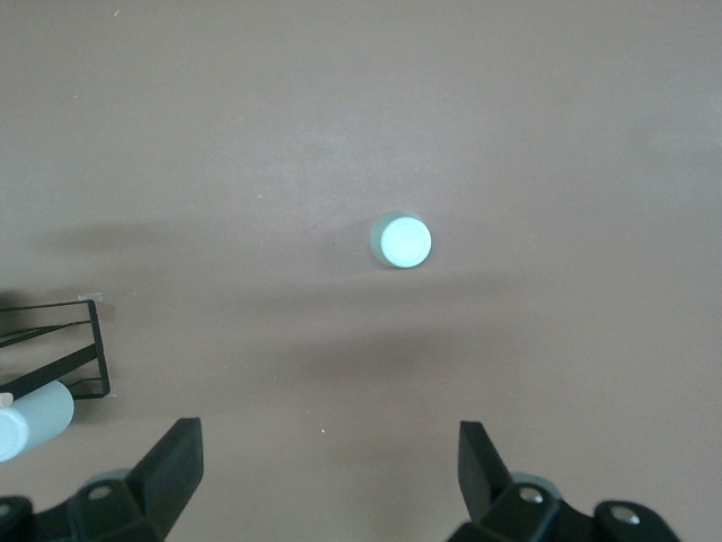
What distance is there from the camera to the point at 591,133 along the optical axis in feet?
1.825

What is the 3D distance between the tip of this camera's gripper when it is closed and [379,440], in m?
0.472

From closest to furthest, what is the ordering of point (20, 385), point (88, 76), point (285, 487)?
point (20, 385) < point (88, 76) < point (285, 487)

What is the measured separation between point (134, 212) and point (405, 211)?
0.347 metres

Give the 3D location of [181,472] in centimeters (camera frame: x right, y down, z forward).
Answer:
(-5.6, 6.1, 13.3)

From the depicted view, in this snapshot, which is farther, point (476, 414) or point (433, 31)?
point (476, 414)

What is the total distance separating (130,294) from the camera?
22.38 inches

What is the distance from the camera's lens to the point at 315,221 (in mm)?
563

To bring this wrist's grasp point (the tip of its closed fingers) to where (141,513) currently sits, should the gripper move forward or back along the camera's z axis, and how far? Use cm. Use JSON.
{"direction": "back", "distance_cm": 5.4}

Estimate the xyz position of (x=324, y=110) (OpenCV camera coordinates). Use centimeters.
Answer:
(-5.0, -20.4, 54.6)

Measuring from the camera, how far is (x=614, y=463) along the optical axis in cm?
61.4

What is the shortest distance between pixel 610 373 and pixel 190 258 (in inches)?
23.16

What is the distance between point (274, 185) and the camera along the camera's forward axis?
0.556m

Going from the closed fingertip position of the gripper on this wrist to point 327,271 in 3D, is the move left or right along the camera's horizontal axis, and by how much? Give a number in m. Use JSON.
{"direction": "left", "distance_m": 0.036}

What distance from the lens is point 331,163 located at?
1.819ft

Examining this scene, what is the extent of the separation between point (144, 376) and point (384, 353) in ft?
1.057

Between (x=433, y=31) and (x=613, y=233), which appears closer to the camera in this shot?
(x=433, y=31)

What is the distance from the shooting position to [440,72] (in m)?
0.543

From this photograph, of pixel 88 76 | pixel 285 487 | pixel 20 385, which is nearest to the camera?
pixel 20 385

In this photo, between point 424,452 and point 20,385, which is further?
point 424,452

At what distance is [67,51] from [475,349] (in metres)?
0.639

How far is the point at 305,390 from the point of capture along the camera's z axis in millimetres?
590

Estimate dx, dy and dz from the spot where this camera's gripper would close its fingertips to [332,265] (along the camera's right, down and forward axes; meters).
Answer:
(-0.030, -0.069, 0.407)

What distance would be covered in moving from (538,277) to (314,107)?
1.196ft

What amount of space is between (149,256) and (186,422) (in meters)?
0.476

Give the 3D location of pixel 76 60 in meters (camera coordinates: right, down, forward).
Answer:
(-0.354, -0.261, 0.532)

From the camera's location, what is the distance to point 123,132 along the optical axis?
54.3 centimetres
